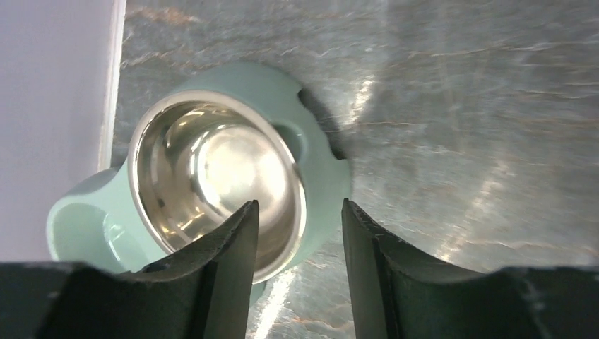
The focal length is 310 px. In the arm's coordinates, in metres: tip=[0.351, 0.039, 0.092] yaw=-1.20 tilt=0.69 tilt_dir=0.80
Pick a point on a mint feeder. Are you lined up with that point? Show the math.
Mint feeder: pixel (321, 162)
Going straight down, the gripper lands at: (318, 188)
Offset right in the picture ≈ -0.002 m
Offset up in the picture ≈ 0.012 m
Picture right, in the arm's axes = (cos(yaw), sin(yaw)) = (cos(-1.20), sin(-1.20)) = (0.362, -0.932)
Picture up, in the arm's axes = (-sin(yaw), cos(yaw)) = (0.932, 0.362)
Move = offset right × picture right + offset up × picture up = -0.002 × (0.362, -0.932) + 0.012 × (0.932, 0.362) = (0.010, 0.006) m
Target = tip + move = (0.351, 0.039) + (0.010, 0.006) = (0.361, 0.045) m
Length of the move = √(0.010² + 0.006²) = 0.012 m
Lined up (within 0.02 m)? 0.012 < 0.02, so yes
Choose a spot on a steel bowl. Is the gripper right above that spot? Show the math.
Steel bowl: pixel (212, 170)
Going straight down, the gripper lands at: (318, 188)
Offset right in the picture ≈ -0.096 m
Offset up in the picture ≈ -0.007 m, ignoring height (the point only appears above the landing spot because of the viewpoint)
Picture right, in the arm's axes = (cos(yaw), sin(yaw)) = (cos(-1.20), sin(-1.20)) = (0.362, -0.932)
Picture up, in the arm's axes = (-sin(yaw), cos(yaw)) = (0.932, 0.362)
Move = offset right × picture right + offset up × picture up = -0.096 × (0.362, -0.932) + (-0.007) × (0.932, 0.362) = (-0.041, 0.087) m
Target = tip + move = (0.351, 0.039) + (-0.041, 0.087) = (0.310, 0.126) m
Length of the move = √((-0.041)² + 0.087²) = 0.096 m
Lined up (within 0.02 m)? 0.096 ≥ 0.02, so no
